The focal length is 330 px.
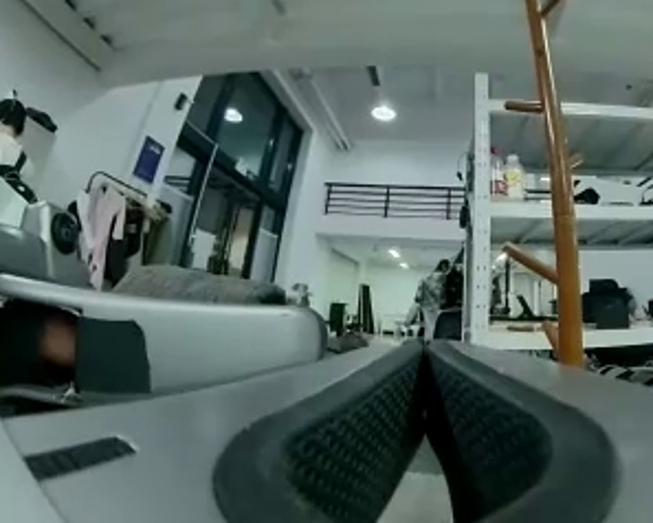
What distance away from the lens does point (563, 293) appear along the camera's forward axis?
0.368 meters

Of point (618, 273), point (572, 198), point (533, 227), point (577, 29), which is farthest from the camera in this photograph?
point (618, 273)

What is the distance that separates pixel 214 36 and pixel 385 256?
4221 mm

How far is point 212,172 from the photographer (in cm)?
501.9

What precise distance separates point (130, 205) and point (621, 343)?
3819mm

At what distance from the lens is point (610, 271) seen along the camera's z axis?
382.1 cm

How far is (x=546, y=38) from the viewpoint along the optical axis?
40.6cm

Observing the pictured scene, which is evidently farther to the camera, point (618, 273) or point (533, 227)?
point (618, 273)

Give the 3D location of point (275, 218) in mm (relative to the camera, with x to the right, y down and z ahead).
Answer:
(-921, -750, 6113)

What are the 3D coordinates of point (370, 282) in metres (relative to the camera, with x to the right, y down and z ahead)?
(0.728, 0.364, 5.696)

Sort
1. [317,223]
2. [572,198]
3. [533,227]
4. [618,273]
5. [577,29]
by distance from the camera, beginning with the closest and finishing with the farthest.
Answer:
1. [572,198]
2. [533,227]
3. [577,29]
4. [618,273]
5. [317,223]

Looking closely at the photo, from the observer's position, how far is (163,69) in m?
2.591

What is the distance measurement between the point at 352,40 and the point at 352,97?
330.9cm

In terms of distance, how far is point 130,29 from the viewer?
2.479 m

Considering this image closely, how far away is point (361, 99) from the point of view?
4.952 metres

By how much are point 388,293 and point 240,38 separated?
14.310 ft

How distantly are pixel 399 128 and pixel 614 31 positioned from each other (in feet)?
13.709

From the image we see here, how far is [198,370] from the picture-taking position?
100 millimetres

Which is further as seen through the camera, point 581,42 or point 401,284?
point 401,284

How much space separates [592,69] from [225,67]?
286.9cm

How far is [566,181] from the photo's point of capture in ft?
1.233

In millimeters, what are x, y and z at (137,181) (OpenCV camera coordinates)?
(-2139, -788, 3596)

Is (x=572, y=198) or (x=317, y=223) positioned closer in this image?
(x=572, y=198)
